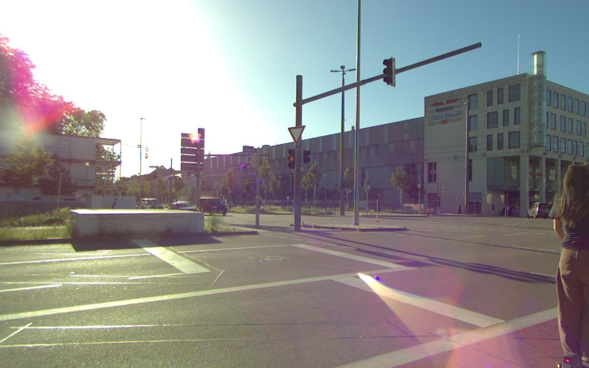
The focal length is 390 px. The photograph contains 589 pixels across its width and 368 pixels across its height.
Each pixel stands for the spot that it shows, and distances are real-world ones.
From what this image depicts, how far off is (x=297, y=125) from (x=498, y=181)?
58.0 meters

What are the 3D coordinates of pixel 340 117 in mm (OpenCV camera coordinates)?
(4743, -6547, 41139)

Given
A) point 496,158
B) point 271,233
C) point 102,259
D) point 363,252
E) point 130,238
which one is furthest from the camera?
point 496,158

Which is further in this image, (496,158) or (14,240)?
(496,158)

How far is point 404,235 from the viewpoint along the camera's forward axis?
47.7ft

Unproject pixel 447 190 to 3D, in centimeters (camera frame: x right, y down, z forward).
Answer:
(2697, 108, 7102)

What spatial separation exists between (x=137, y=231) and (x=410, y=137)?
235 feet

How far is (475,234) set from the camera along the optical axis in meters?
15.9

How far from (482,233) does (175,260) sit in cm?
1301

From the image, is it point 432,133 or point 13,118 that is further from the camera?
point 432,133

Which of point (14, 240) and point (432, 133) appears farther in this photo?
point (432, 133)

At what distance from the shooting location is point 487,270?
7948 millimetres

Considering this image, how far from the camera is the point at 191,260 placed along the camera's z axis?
8143mm

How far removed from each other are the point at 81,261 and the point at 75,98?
6741 cm

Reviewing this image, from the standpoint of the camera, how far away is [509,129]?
63.3 m

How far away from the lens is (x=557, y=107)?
6843 centimetres

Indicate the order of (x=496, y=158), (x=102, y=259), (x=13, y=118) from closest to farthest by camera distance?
(x=102, y=259) → (x=13, y=118) → (x=496, y=158)

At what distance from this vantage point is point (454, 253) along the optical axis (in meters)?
10.3

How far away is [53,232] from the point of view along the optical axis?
11.3m

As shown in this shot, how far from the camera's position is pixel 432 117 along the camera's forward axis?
7380 cm

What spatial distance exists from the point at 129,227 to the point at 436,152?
68.5 meters

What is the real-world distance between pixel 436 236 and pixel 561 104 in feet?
227

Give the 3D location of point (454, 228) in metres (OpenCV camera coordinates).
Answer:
(7.57, 2.04, 19.02)
